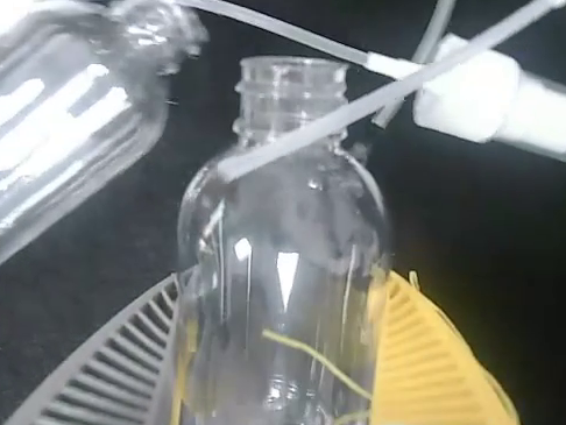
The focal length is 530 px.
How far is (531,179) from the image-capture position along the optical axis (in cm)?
15.4

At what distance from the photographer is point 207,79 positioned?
0.154 metres

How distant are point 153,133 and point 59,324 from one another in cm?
7.5

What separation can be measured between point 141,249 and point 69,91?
0.055 m

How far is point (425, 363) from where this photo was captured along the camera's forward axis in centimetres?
12.3

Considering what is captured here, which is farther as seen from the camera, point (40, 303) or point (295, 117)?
point (40, 303)

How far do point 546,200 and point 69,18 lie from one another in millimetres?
140

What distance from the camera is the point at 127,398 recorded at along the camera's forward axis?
0.113m

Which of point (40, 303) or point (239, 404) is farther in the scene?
point (40, 303)

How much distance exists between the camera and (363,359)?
12.8cm

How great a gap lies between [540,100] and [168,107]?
10.0 centimetres

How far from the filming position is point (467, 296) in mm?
163

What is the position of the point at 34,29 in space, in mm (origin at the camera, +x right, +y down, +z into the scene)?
(-63, -46, 133)

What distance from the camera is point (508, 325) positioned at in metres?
0.165

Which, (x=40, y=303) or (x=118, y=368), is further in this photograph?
(x=40, y=303)

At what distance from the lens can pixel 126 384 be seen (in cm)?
11.6

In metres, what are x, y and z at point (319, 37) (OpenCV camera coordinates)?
(0.010, -0.049, 0.149)
